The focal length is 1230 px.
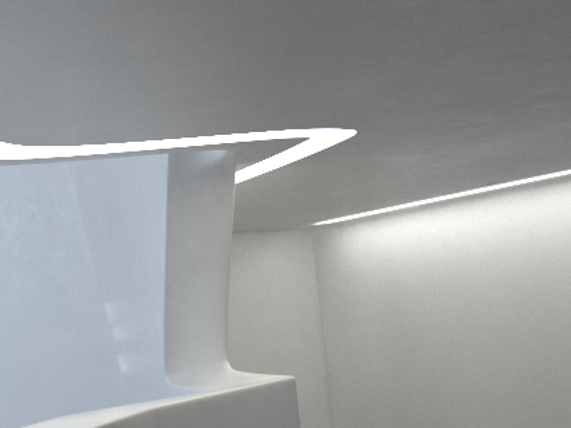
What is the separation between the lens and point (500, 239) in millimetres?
18760

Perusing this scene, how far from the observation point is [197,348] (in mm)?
13626

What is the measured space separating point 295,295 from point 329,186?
688 cm

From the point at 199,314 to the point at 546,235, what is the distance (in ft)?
21.9

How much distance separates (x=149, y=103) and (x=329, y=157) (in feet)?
15.4

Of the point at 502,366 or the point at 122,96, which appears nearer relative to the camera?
the point at 122,96

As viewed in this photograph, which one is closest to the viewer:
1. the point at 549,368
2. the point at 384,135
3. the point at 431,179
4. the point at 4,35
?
the point at 4,35

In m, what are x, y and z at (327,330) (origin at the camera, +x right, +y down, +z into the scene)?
(0.76, 2.12, 22.36)

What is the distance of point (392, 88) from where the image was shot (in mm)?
9148

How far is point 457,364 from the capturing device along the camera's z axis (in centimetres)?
1961

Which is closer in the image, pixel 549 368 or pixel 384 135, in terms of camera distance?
pixel 384 135

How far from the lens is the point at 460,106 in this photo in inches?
404

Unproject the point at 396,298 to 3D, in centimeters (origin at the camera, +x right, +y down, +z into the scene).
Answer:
(188, 142, 2076)

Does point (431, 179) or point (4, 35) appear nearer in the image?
point (4, 35)

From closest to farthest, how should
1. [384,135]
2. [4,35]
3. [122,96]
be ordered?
1. [4,35]
2. [122,96]
3. [384,135]

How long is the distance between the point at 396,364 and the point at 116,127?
12.7m

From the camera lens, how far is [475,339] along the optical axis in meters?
19.3

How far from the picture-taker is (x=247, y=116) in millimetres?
9397

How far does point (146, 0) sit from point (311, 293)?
17.0m

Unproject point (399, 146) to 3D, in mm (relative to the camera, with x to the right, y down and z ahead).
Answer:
(1136, -666, 12383)

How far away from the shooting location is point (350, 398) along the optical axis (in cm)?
2186

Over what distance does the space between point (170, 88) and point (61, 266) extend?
869cm

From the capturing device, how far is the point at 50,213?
16.2 metres
